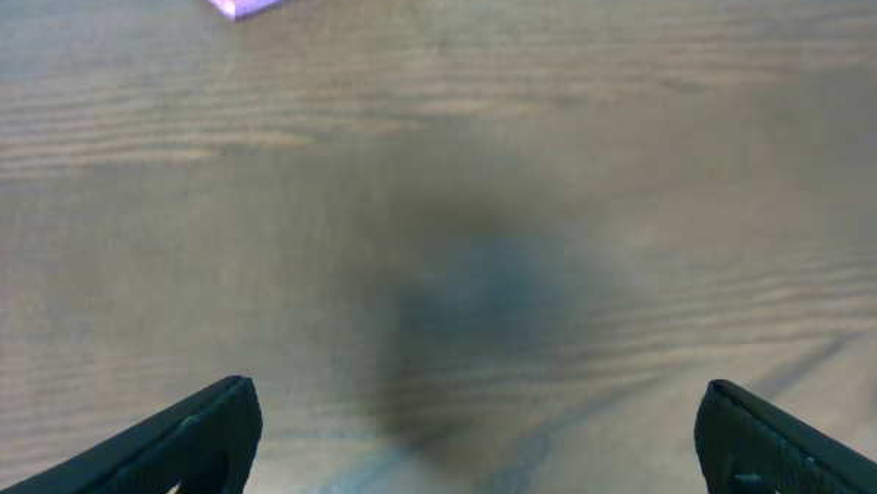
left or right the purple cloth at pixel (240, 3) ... left
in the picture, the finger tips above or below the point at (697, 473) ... above
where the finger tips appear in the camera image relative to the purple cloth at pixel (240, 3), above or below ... below
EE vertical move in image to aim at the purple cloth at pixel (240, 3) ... up
